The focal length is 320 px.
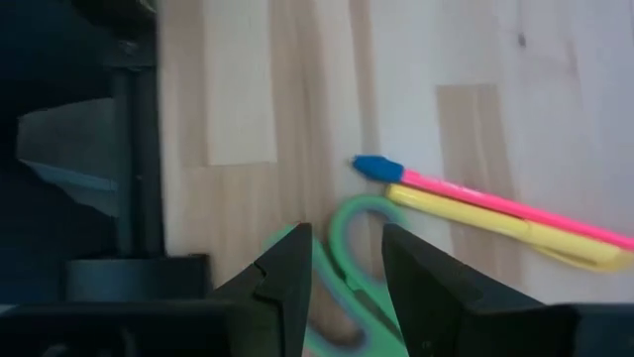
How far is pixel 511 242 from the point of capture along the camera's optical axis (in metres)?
0.173

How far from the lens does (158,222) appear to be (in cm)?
15.3

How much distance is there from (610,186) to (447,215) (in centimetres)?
10.3

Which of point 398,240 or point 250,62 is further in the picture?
point 250,62

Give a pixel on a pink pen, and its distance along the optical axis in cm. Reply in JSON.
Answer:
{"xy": [496, 206], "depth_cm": 17.0}

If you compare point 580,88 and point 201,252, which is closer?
point 201,252

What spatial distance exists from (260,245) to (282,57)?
0.097 meters

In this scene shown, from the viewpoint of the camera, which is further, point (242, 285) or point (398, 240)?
point (398, 240)

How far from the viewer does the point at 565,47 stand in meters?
0.187

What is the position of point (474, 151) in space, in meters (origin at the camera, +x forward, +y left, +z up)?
(0.175, -0.085, 0.016)

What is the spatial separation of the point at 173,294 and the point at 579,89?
244 millimetres

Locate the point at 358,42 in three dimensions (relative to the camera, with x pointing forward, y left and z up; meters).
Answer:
(0.172, -0.021, 0.074)

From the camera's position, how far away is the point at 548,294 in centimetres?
17.3

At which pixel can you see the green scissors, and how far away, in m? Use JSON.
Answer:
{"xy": [341, 260], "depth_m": 0.159}

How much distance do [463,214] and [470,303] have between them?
0.389ft

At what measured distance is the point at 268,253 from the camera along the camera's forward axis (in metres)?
0.081

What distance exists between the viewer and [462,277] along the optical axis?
0.223 feet

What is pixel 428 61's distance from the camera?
0.176m

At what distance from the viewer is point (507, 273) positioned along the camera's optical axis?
0.172 metres
